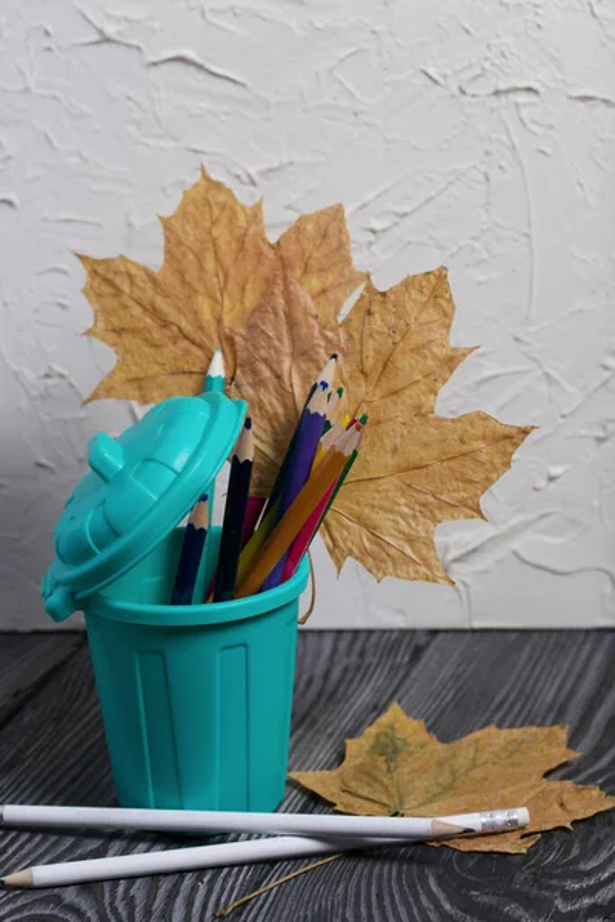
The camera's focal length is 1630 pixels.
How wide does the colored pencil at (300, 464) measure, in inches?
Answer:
0.3 in
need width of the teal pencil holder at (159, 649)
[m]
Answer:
0.095 m
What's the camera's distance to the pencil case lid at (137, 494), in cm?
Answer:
58.2 cm
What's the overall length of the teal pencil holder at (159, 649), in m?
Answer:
0.150 m
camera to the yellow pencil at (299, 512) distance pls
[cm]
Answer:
62.4 cm
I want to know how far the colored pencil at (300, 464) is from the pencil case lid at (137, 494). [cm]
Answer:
7.9 cm
